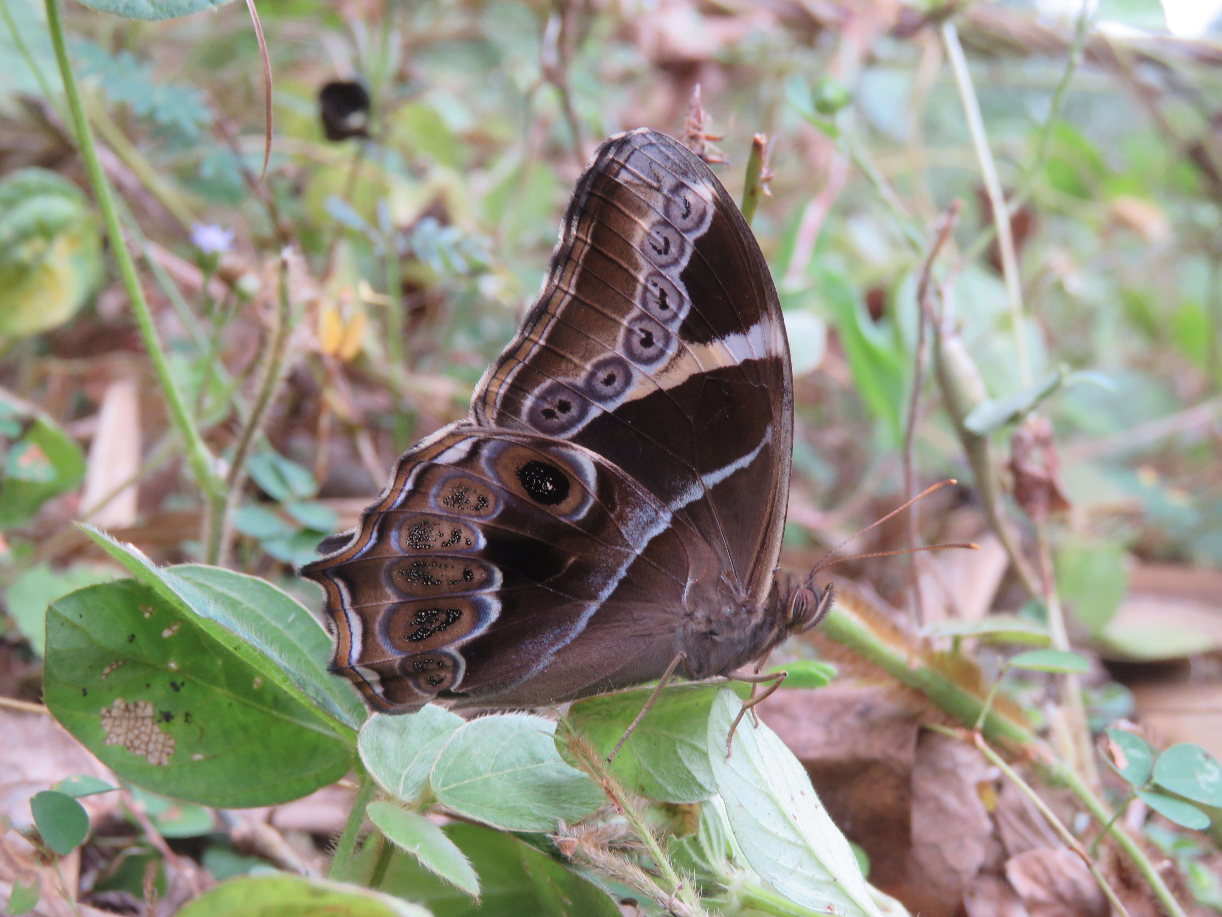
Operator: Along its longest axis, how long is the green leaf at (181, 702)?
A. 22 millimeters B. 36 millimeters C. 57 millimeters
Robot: A.
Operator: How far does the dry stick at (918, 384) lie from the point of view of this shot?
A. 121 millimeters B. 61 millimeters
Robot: A.
